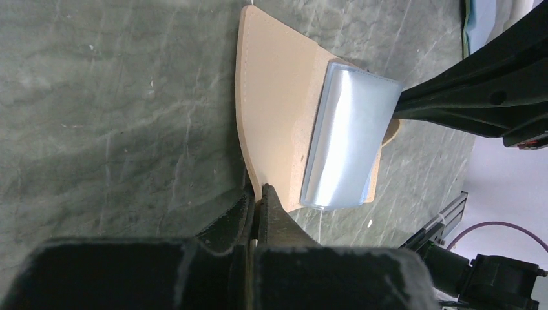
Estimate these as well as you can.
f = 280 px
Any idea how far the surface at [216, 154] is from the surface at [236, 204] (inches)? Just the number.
1.6

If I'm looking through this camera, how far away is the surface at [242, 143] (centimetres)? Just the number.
14.4

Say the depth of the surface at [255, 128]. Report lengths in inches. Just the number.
5.8

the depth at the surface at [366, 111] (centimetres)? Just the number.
18.7

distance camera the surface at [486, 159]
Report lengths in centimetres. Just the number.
60.4

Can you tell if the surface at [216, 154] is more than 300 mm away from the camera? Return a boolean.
false

